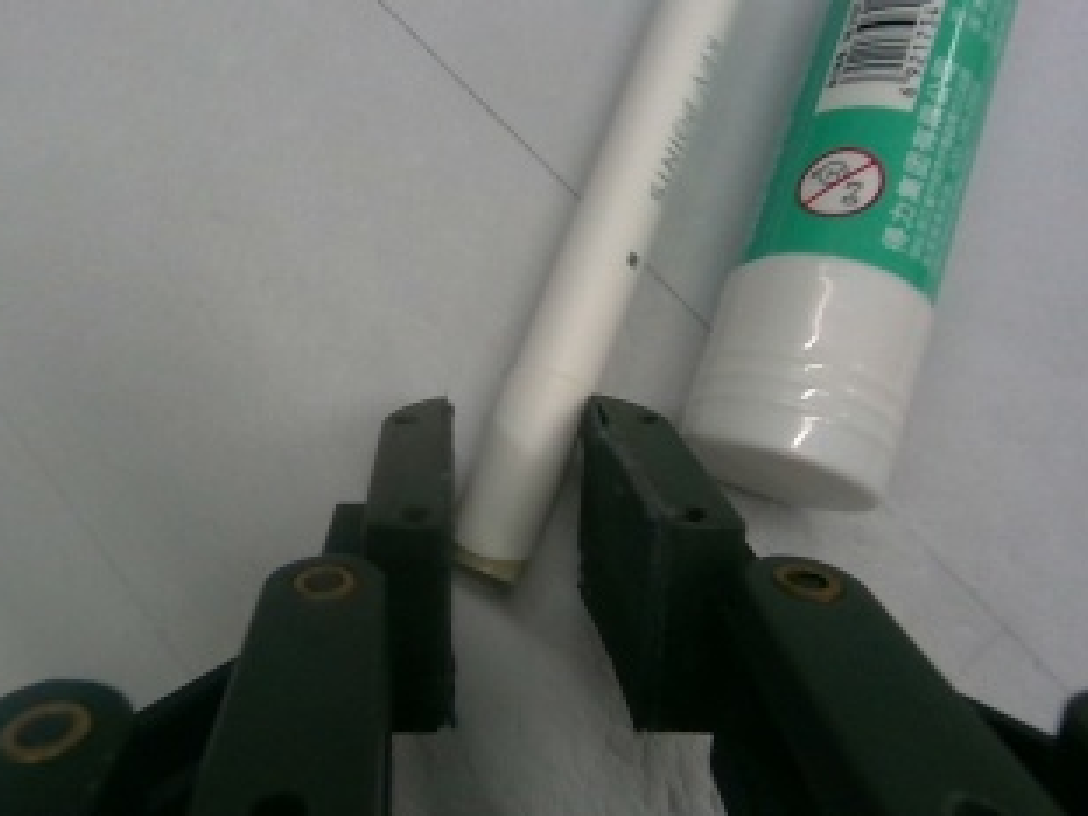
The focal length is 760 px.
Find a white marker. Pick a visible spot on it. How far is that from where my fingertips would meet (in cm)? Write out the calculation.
Where the fingertips would meet: pixel (510, 463), depth: about 11.2 cm
White marker: pixel (550, 383), depth: about 11.0 cm
Forward = object depth - fingertip depth = 11.0 - 11.2 = -0.2 cm
Right of the fingertips: about 0.6 cm
Down from the fingertips: about -1.2 cm
Straight-line distance = sqrt(forward^2 + right^2 + down^2) = sqrt((-0.2)^2 + 0.6^2 + (-1.2)^2) = 1.4 cm
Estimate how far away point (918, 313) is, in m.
0.093
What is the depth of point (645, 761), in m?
0.105
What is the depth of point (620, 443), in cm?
8.4
